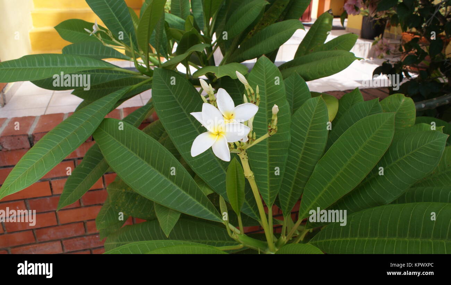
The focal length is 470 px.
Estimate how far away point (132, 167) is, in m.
0.864
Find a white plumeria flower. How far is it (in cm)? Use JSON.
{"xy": [217, 132], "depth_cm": 68.6}
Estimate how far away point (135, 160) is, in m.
0.870
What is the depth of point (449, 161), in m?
0.918
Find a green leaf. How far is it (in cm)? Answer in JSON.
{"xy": [277, 143], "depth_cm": 88.1}
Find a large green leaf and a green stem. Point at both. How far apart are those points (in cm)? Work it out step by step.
Large green leaf: pixel (189, 129), depth ≈ 92.5 cm
Green stem: pixel (257, 199), depth ≈ 81.1 cm
Gap across the image ≈ 17.6 cm
Depth gap = 92.5 − 81.1 = 11.4 cm
Total distance = √(gap across the image² + depth gap²) = √(17.6² + 11.4²) = 21.0 cm
